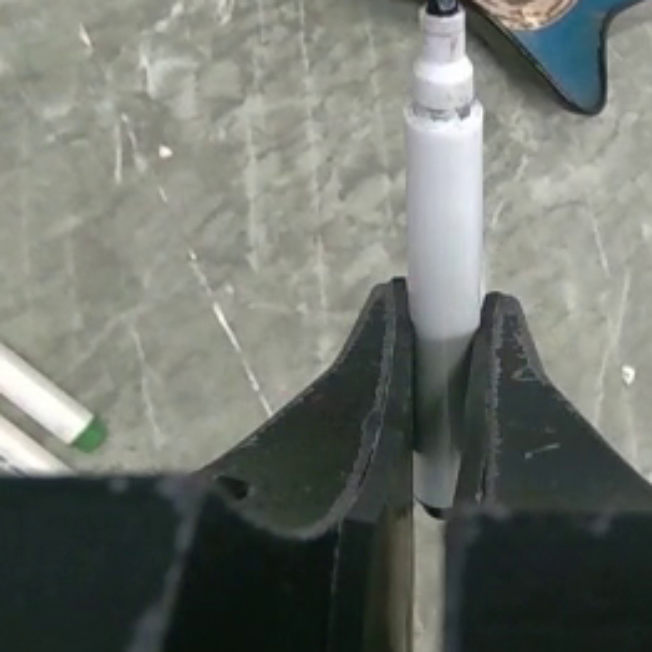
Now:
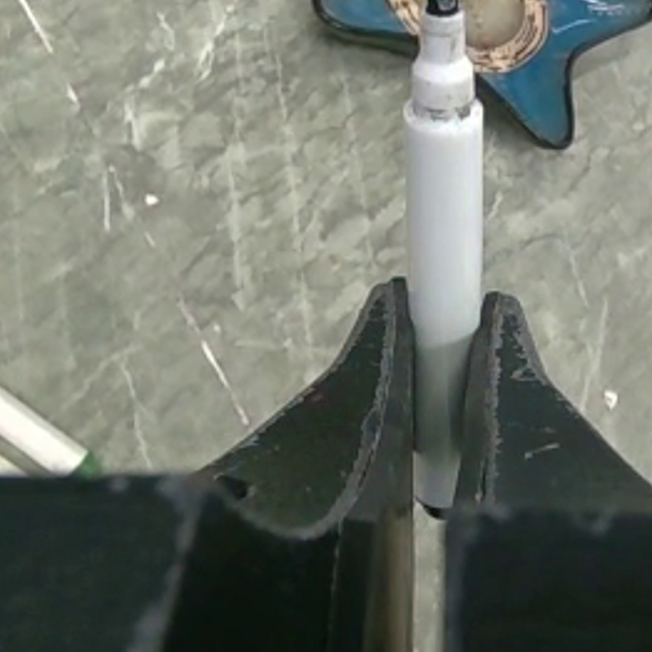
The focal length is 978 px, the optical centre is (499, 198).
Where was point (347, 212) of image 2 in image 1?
[367, 171]
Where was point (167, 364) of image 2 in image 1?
[177, 326]
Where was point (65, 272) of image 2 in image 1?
[74, 226]
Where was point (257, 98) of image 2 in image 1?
[278, 47]
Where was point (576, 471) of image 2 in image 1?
on the gripper
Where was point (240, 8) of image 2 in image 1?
out of view
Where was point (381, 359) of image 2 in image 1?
on the gripper
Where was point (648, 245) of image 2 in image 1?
out of view
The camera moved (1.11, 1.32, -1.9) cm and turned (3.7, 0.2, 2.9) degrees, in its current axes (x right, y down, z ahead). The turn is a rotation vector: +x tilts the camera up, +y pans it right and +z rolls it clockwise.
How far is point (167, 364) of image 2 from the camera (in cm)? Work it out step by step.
Same point in image 1: (177, 326)
Lens distortion: small
Without the rotation = (177, 326) rotated by (-3.7, -0.2, -2.9) degrees = (178, 408)
Disparity in y = 408 - 364 = 44 px
Pixels from centre = 408 - 198 = 210 px
Depth = (focal length · move down - pixels from centre · move ahead) / disparity = (978 · 1.32 - 210 · (-1.9)) / 44 = (1290.96 - (-399)) / 44 = 1689.96 / 44 = 38.4 cm
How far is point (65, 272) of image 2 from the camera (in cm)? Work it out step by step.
Same point in image 1: (74, 226)
Lens distortion: small
Without the rotation = (74, 226) rotated by (-3.7, -0.2, -2.9) degrees = (72, 311)
Disparity in y = 311 - 272 = 39 px
Pixels from centre = 311 - 198 = 113 px
Depth = (focal length · move down - pixels from centre · move ahead) / disparity = (978 · 1.32 - 113 · (-1.9)) / 39 = (1290.96 - (-214.7)) / 39 = 1505.66 / 39 = 38.6 cm
